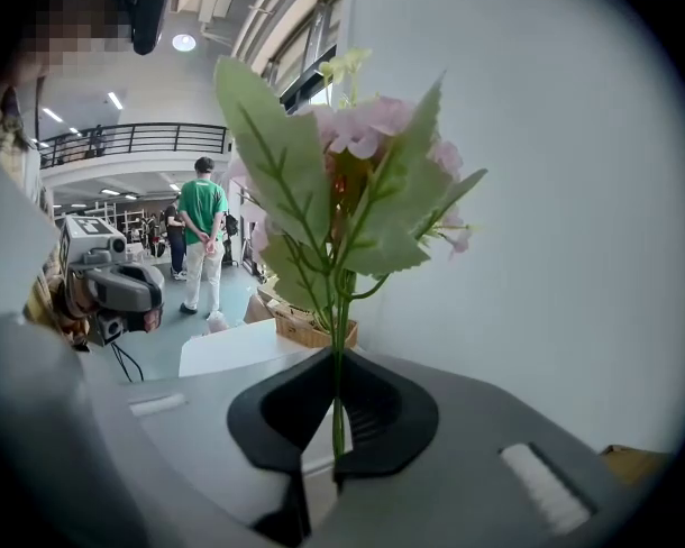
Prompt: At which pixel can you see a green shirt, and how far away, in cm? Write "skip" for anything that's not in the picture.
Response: (203, 204), 134 cm

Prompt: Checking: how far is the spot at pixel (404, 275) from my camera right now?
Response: 55 cm

